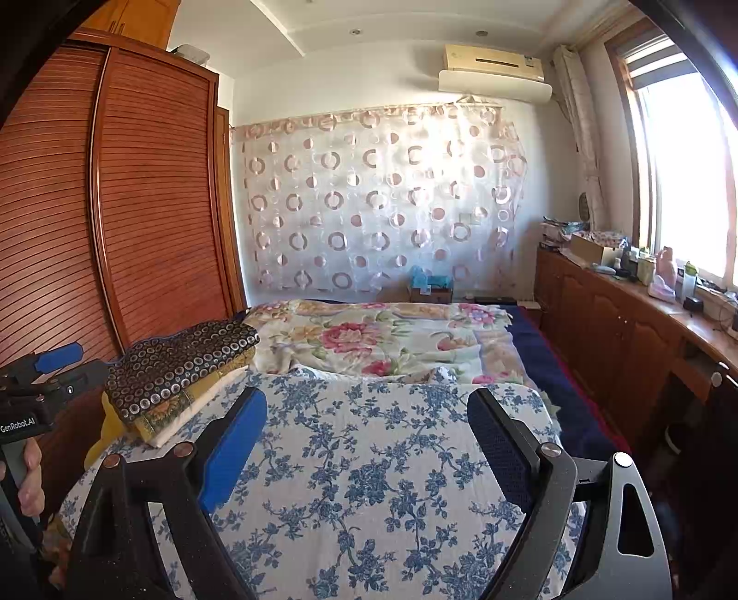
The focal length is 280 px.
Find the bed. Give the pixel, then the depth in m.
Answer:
[369,461], 0.312 m

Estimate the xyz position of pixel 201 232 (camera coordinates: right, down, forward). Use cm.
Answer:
(-77.6, -38.7, 112.6)

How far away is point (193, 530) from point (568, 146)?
2635mm

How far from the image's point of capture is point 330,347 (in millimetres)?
1149

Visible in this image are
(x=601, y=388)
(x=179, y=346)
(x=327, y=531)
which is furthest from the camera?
(x=601, y=388)

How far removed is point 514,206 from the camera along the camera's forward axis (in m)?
1.813

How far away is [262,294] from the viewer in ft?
7.739

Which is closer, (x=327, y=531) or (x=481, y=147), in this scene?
(x=327, y=531)

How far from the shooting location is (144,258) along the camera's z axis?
79.1 centimetres

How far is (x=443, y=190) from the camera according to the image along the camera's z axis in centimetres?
187.9

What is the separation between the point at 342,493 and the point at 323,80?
2496 millimetres

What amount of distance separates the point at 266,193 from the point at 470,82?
1.775 metres

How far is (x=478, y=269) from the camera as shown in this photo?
2043mm

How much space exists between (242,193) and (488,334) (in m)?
2.123

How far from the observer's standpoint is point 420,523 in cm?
22.5

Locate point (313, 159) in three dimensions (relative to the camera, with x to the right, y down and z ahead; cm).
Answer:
(-41.3, -118.9, 190.8)

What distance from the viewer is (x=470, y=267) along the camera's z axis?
6.725 ft

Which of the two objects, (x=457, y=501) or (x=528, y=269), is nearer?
(x=457, y=501)

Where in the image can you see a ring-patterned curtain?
(377, 198)
